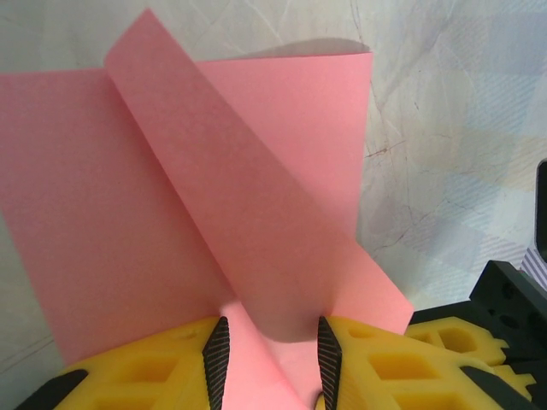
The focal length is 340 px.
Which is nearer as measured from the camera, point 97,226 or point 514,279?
point 97,226

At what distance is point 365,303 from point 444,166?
0.332ft

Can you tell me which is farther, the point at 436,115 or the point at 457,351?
the point at 436,115

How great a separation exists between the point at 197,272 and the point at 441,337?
96mm

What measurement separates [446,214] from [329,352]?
14.8 centimetres

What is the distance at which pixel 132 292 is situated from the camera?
7.1 centimetres

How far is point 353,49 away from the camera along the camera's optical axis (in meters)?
0.093

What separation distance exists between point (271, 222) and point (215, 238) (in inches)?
0.55

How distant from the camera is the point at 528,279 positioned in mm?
136

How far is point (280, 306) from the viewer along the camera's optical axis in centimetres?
9.2

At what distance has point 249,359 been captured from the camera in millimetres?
104

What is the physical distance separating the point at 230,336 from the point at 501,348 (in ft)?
0.295

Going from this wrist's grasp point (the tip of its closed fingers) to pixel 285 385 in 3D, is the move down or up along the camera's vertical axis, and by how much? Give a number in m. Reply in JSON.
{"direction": "down", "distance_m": 0.030}

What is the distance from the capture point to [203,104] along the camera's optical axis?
0.217 ft

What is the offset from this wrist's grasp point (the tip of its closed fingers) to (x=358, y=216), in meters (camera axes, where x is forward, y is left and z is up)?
(0.032, -0.032, 0.031)

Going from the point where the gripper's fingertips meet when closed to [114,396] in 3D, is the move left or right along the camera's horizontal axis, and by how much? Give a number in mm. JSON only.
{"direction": "left", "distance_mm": 27}

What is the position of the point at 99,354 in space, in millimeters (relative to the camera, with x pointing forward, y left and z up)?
(69, 35, -31)

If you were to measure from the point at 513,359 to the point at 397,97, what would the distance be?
0.310 feet

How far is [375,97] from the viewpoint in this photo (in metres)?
0.107

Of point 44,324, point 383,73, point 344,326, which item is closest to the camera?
point 44,324

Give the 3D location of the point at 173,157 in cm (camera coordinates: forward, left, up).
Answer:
(6.6, 1.9, 1.0)

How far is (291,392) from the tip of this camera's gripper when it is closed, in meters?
0.047

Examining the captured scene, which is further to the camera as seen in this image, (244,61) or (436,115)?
(436,115)

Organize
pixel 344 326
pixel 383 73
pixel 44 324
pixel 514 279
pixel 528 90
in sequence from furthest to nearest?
pixel 528 90 → pixel 514 279 → pixel 383 73 → pixel 344 326 → pixel 44 324

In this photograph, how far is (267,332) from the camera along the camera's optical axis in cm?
9.6

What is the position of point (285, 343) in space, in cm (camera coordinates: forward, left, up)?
(10.2, -0.5, -4.2)

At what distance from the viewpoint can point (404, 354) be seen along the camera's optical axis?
0.225 feet
